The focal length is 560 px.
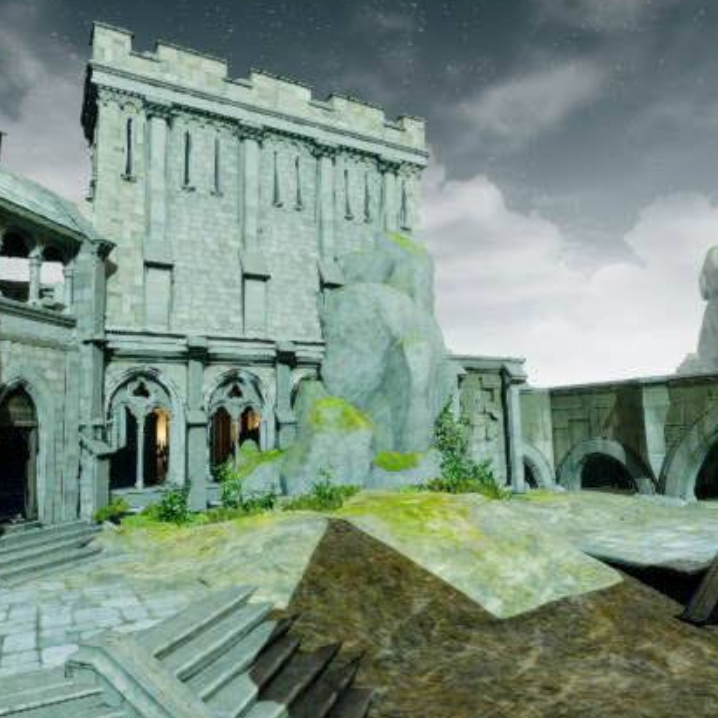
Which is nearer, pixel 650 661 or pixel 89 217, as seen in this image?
pixel 650 661

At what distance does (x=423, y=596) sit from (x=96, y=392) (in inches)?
451

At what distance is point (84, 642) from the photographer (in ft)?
23.5

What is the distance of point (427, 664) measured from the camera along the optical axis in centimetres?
944

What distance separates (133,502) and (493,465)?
15.0m

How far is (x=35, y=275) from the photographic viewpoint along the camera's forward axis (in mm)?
15935

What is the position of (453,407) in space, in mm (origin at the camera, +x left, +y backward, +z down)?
(-3612, -21710, 1901)

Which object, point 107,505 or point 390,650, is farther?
point 107,505

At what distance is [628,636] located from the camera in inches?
408

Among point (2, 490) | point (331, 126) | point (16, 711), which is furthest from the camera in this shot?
point (2, 490)

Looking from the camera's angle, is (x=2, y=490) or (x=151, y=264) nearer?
(x=151, y=264)

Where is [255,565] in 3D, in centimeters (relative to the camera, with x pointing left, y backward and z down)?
(223, -1187, 443)

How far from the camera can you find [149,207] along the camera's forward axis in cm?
1915

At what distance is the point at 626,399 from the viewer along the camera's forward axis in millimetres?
24056

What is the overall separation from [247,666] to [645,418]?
64.7 feet

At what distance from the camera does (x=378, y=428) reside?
67.2 feet

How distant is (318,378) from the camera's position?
21.5m

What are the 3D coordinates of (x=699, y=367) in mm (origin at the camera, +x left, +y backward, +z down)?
(-44460, -74462, 1179)

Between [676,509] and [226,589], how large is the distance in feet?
56.8

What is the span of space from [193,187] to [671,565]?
60.3ft

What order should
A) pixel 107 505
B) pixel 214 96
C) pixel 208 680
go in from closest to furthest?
1. pixel 208 680
2. pixel 107 505
3. pixel 214 96

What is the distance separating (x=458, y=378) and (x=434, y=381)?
2.99 metres

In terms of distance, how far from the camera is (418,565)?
1273cm
